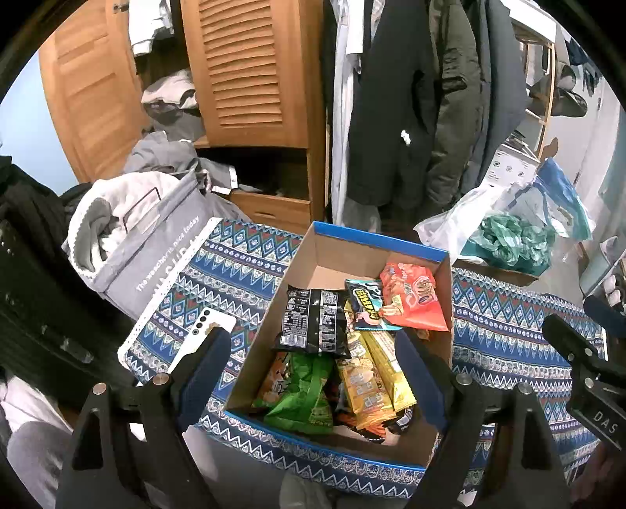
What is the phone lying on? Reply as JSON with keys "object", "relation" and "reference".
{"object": "phone", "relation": "on", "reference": "patterned cloth"}
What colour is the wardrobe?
Light orange-brown
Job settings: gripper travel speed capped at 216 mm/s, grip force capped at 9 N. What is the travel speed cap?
216 mm/s
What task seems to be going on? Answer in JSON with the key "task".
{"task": "picking up or placing snack packets in an open box"}
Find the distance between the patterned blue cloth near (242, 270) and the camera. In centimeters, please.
47.1
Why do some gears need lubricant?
Lubricant reduces friction and wear between the gear teeth.
